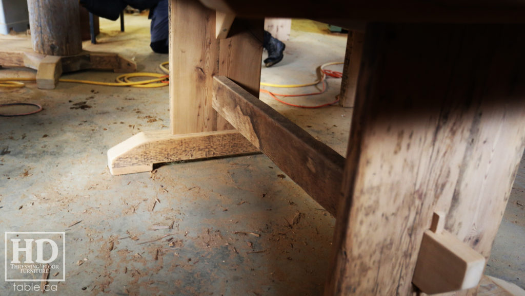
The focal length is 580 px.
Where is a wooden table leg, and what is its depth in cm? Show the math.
Position in the image: (351, 68)
Edge pixels: (345, 107), (356, 30)
Size in the image = sqrt((356 - 345)^2 + (107 - 30)^2) = 78 px
True size ≈ 50.0 cm
Distance = focal length * true size / size in the image = 580 * 50.0 / 78 = 371.8 cm
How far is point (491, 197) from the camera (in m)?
1.921
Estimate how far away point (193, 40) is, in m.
2.791
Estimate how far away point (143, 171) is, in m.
2.906
